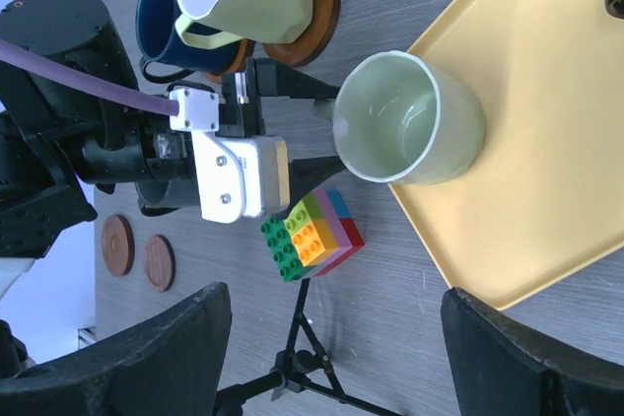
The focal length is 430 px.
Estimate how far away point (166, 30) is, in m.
0.491
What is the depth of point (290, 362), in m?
0.403
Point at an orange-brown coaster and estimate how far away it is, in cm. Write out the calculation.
Position in the image: (159, 261)
Opposite edges: (159, 236), (159, 291)
Size in the image = 291 - 236 = 55 px
Real size ≈ 8.7 cm
Depth = focal length × real size / size in the image = 430 × 8.7 / 55 = 68.0 cm
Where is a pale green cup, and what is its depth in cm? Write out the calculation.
Position in the image: (408, 117)
Opposite edges: (332, 115), (484, 119)
Size in the image = √((484 - 332)² + (119 - 115)²) = 152 px
Real size ≈ 11.6 cm
Depth = focal length × real size / size in the image = 430 × 11.6 / 152 = 32.8 cm
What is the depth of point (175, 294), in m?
0.649
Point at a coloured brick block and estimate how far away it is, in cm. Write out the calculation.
Position in the image: (312, 241)
Opposite edges: (302, 226), (324, 258)
Size in the image = √((324 - 302)² + (258 - 226)²) = 39 px
Real size ≈ 3.6 cm
Depth = focal length × real size / size in the image = 430 × 3.6 / 39 = 39.7 cm
